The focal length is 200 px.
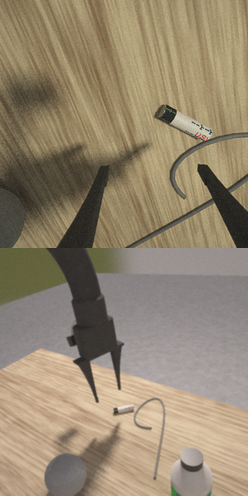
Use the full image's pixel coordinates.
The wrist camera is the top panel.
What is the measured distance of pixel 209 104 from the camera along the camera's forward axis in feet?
0.59

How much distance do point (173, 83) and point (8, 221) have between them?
0.20 metres

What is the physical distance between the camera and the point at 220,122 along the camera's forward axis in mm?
187

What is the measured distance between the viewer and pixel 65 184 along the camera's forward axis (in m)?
0.22

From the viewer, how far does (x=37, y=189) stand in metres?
0.23

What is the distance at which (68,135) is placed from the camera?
0.20 meters

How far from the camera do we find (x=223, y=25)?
0.516 feet

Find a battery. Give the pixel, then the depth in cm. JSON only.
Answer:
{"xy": [185, 123], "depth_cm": 17.4}

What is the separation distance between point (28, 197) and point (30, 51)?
0.16 meters

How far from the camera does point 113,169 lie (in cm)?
21.2

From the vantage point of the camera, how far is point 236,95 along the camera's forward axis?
0.18 metres

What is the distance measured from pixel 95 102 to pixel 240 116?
0.14 meters

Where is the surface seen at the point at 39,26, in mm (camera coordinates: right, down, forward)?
(-69, -80, 165)

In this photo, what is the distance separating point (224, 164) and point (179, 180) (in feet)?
0.16

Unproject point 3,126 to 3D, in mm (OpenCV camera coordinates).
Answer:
(-118, 2, 200)

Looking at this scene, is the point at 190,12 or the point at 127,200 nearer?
the point at 190,12

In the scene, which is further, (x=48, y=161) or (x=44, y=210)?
(x=44, y=210)

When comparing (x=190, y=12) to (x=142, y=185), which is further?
(x=142, y=185)
